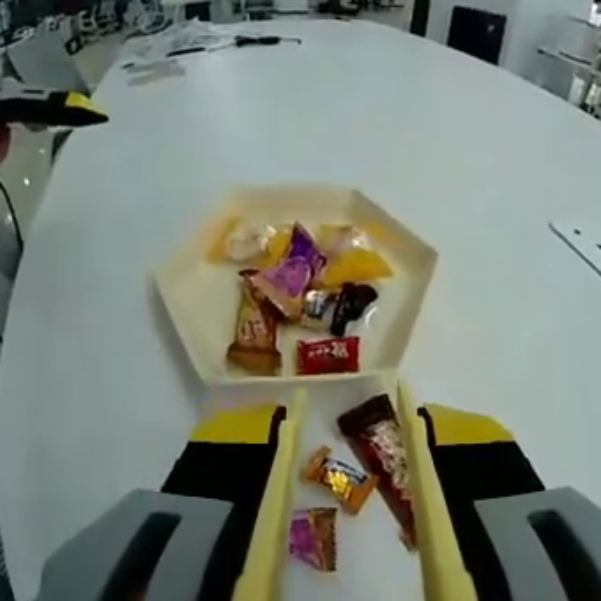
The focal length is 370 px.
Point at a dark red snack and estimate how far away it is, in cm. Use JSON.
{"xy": [322, 356], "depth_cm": 22.7}
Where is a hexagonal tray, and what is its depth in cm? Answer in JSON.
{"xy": [197, 289], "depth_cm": 27.7}
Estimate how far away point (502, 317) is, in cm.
29.1
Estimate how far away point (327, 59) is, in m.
0.894
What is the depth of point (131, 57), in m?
0.923
